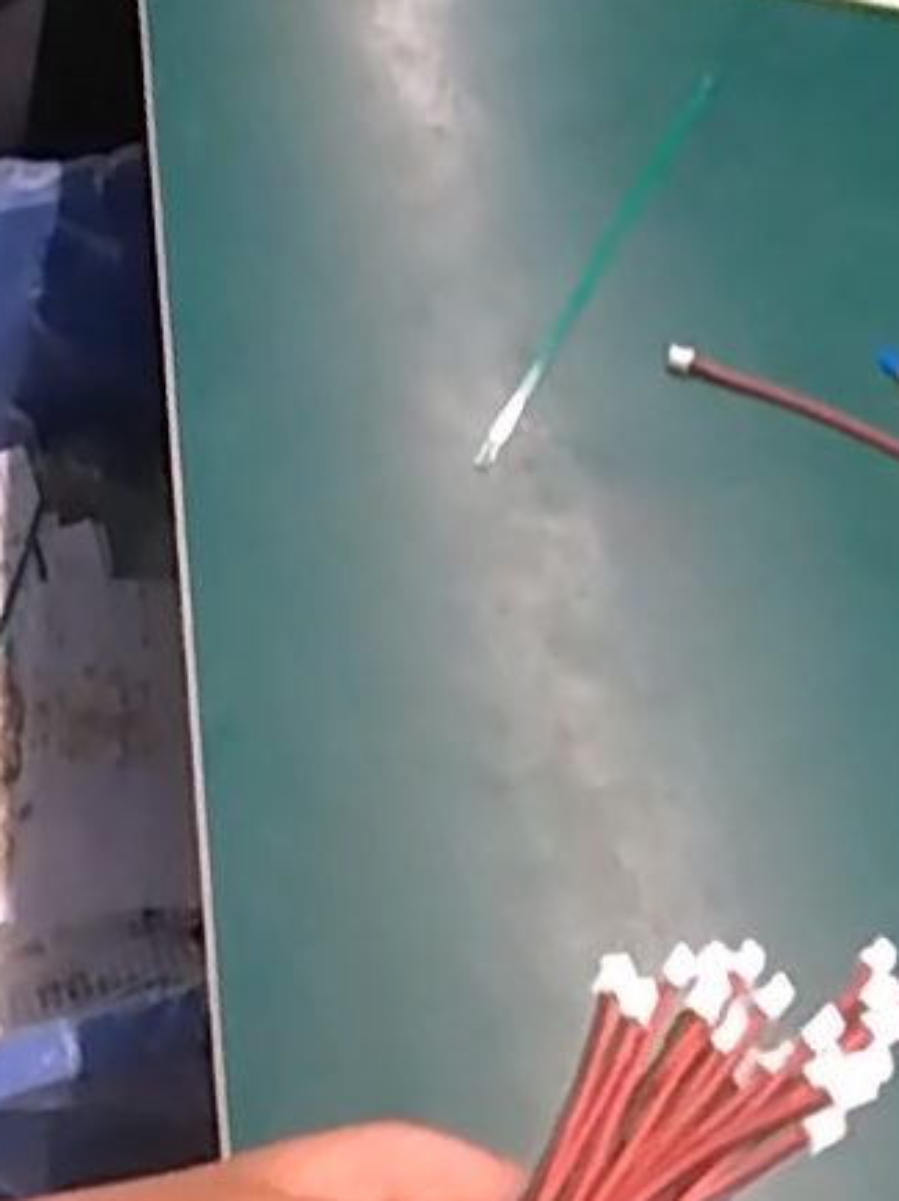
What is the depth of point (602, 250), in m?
0.499
